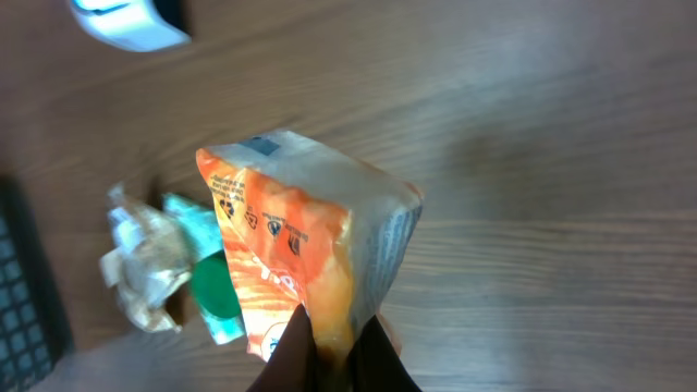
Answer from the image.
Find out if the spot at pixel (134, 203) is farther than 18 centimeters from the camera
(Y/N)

Y.

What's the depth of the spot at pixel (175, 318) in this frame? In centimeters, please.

50.6 centimeters.

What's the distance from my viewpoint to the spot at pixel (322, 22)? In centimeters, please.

34.1 centimeters.

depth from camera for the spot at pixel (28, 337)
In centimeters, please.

56.2 centimeters.

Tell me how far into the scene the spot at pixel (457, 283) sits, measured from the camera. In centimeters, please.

33.8 centimeters.

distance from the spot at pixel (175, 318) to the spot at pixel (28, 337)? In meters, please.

0.273 meters.

